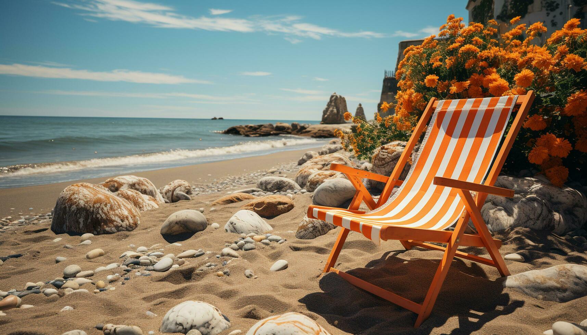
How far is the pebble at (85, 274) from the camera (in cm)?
256.1
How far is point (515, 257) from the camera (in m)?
2.502
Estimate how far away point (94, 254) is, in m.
2.963
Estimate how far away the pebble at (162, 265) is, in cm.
265.0
